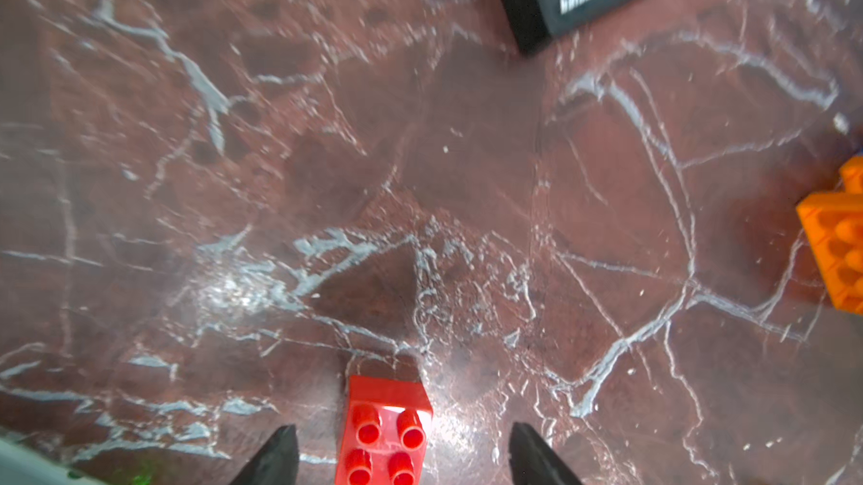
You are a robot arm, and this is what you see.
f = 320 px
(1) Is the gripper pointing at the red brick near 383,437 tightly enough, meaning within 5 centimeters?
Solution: Yes
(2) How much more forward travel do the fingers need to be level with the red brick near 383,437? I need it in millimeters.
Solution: It's 13 millimeters.
